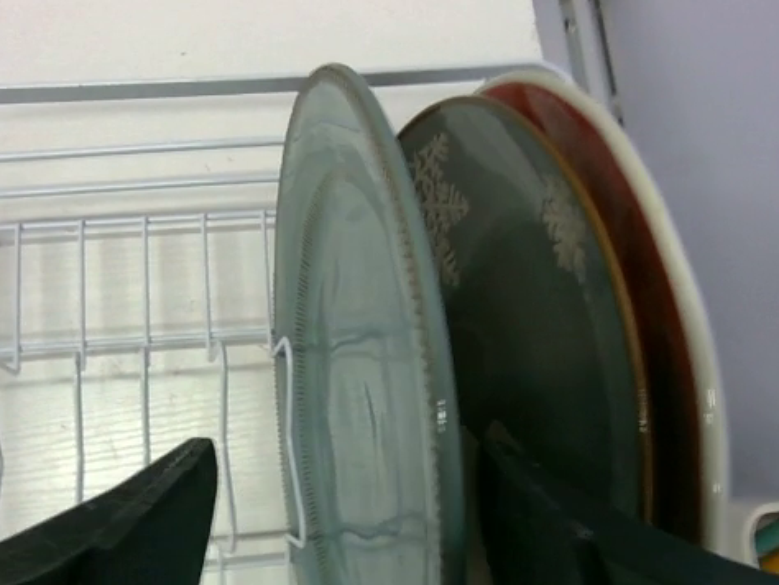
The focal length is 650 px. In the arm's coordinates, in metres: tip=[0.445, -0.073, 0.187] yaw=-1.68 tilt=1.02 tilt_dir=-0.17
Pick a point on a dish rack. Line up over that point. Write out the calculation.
Dish rack: at (87, 283)
Spot straight below the gripper: (317, 462)
Gap right in the picture ≈ -0.119 m
Gap up in the picture ≈ 0.093 m
Picture right, in the arm's axes = (cos(yaw), sin(yaw)) = (cos(-1.68), sin(-1.68)) = (-0.109, -0.994)
Picture up, in the arm's axes = (-sin(yaw), cos(yaw)) = (0.994, -0.109)
Move = gap right * picture right + gap up * picture up = -0.119 * (-0.109, -0.994) + 0.093 * (0.994, -0.109) = (0.105, 0.108) m
Target = tip + move = (0.445, -0.073) + (0.105, 0.108) = (0.550, 0.035) m
Distance to move = sqrt(0.105^2 + 0.108^2) = 0.151 m
Lined up already (within 0.02 m)? 0.151 >= 0.02, so no
